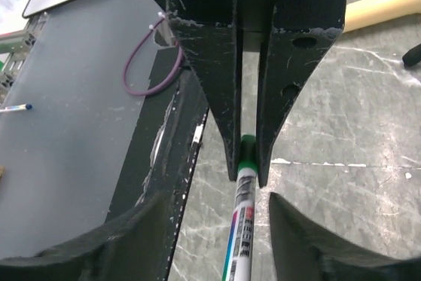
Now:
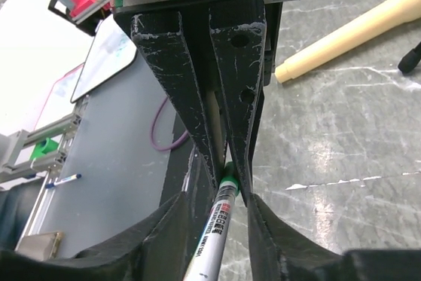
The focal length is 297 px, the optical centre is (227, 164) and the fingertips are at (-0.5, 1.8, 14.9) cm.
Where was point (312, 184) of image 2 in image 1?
[297, 161]
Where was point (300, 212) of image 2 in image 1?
[280, 187]
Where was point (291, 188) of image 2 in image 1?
[274, 162]
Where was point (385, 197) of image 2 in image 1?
[367, 186]
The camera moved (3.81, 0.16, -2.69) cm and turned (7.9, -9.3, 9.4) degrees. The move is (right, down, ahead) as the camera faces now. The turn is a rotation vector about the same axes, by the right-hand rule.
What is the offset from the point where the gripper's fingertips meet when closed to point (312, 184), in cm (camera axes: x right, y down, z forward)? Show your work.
In image 1: (297, 161)
Lens distortion: small
Corrected for the turn = (297, 161) rotated by (-7.9, 9.3, -9.4) degrees = (353, 187)
Disparity in x = 353 - 312 = 41 px
Pixels from centre = 353 - 227 = 126 px
Depth = (focal length × move right - pixels from centre × move ahead) / disparity = (297 × 3.81 - 126 × (-2.69)) / 41 = (1131.57 - (-338.94)) / 41 = 1470.51 / 41 = 35.9 cm
Right of the camera = (x - centre x) × depth / focal length = (312 - 227) × 35.9 / 297 = 10.3 cm
Down from the camera = (y - centre y) × depth / focal length = (184 - 164) × 35.9 / 297 = 2.4 cm
From the fingertips = (right, down, depth) - fingertips = (10.3, 2.4, 35.9) - (-0.5, 1.8, 14.9) = (10.8, 0.6, 21.0) cm
If I closed now, would that point be between the fingertips? no
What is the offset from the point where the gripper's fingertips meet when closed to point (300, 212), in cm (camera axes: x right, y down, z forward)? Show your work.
In image 1: (280, 187)
Lens distortion: small
Corrected for the turn = (280, 187) rotated by (-7.9, 9.3, -9.4) degrees = (340, 217)
Disparity in x = 340 - 300 = 40 px
Pixels from centre = 340 - 227 = 113 px
Depth = (focal length × move right - pixels from centre × move ahead) / disparity = (297 × 3.81 - 113 × (-2.69)) / 40 = (1131.57 - (-303.97)) / 40 = 1435.54 / 40 = 35.9 cm
Right of the camera = (x - centre x) × depth / focal length = (300 - 227) × 35.9 / 297 = 8.8 cm
Down from the camera = (y - centre y) × depth / focal length = (212 - 164) × 35.9 / 297 = 5.8 cm
From the fingertips = (right, down, depth) - fingertips = (8.8, 5.8, 35.9) - (-0.5, 1.8, 14.9) = (9.3, 4.0, 21.0) cm
If I closed now, would that point be between the fingertips? no
